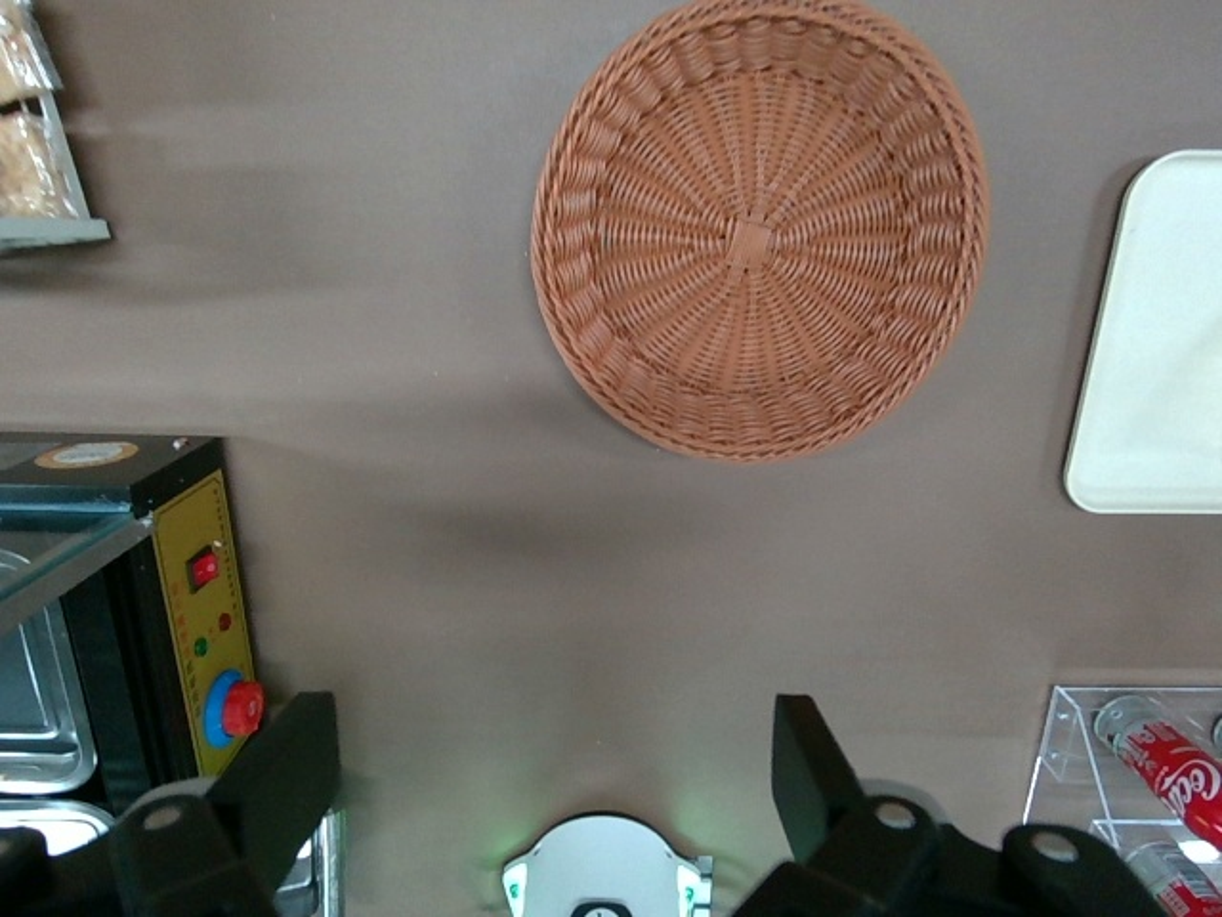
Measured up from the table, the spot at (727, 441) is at 4.8 centimetres.
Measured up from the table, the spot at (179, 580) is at 9.6 centimetres.
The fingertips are 41.7 centimetres off the table.
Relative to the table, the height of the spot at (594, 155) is 3.1 centimetres.
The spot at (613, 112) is 3.6 centimetres above the table.
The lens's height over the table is 55.5 centimetres.
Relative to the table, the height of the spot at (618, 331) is 1.7 centimetres.
